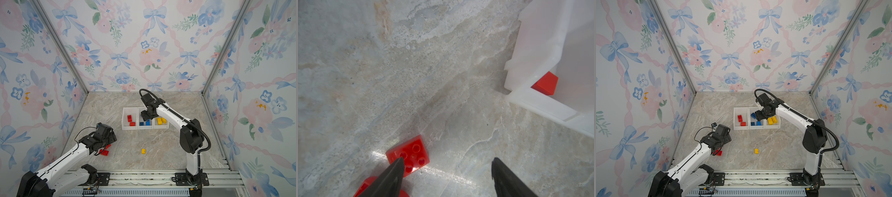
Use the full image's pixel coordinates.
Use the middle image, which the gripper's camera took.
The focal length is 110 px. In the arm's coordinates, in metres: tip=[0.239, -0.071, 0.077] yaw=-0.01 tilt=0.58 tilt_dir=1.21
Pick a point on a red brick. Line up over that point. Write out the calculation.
Red brick: at (414, 151)
Where the gripper would land: (436, 141)
Error right in the image ≈ -0.030 m
Error up in the image ≈ -0.003 m
Image right, in the arm's axes = (cos(yaw), sin(yaw)) = (cos(-0.01), sin(-0.01)) = (1.000, -0.010)
Image up, in the arm's axes = (-sin(yaw), cos(yaw)) = (0.010, 1.000)
Move = error right * image right + error up * image up = -0.030 * (1.000, -0.010) + (-0.003) * (0.010, 1.000) = (-0.030, -0.003) m
New position = tip + move = (0.239, -0.071) + (-0.030, -0.003) = (0.209, -0.074) m
Distance to move = sqrt((-0.030)^2 + (-0.003)^2) = 0.030 m
Lined up before moving (within 0.02 m)? 0.030 >= 0.02, so no
